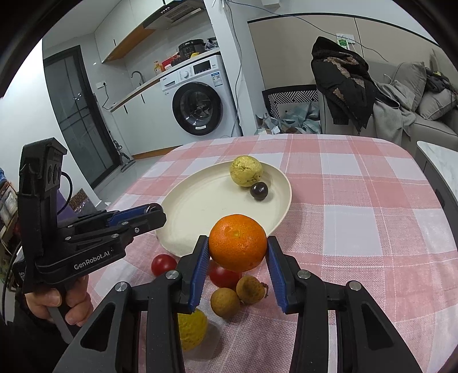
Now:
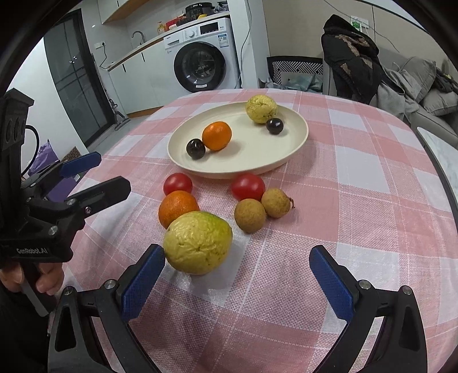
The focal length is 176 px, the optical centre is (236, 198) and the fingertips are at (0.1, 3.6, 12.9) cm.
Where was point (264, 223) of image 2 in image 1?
[240, 308]
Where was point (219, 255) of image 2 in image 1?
[193, 342]
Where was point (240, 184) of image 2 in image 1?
[216, 272]
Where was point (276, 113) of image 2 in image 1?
[262, 175]
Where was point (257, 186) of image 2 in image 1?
[232, 274]
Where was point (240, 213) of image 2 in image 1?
[213, 304]
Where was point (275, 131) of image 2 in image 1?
[260, 197]
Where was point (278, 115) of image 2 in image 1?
[264, 175]
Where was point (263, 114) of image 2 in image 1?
[246, 179]
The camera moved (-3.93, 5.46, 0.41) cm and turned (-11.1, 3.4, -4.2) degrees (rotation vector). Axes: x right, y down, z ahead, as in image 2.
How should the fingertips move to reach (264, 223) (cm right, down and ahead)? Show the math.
In image 1: (240, 308)
Lens distortion: too large to triangulate
Depth ≈ 15.9 cm
Right of the camera = (x − centre x) × depth ÷ focal length = (264 − 236) × 15.9 ÷ 176 = 2.5 cm
Down from the camera = (y − centre y) × depth ÷ focal length = (223 − 198) × 15.9 ÷ 176 = 2.3 cm
Offset = (right, down, depth) − fingertips = (2.5, 2.3, 15.9) − (0.1, 3.6, 12.9) = (2.4, -1.3, 3.0) cm
Would closing now pinch that exact spot? no
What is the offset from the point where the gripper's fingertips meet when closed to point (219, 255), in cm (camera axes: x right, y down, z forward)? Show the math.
In image 1: (193, 342)
Lens distortion: too large to triangulate
Depth ≈ 12.3 cm
Right of the camera ≈ -1.3 cm
Down from the camera ≈ 4.2 cm
Offset = (right, down, depth) − fingertips = (-1.3, 4.2, 12.3) − (0.1, 3.6, 12.9) = (-1.4, 0.6, -0.6) cm
Would closing now pinch that exact spot? yes
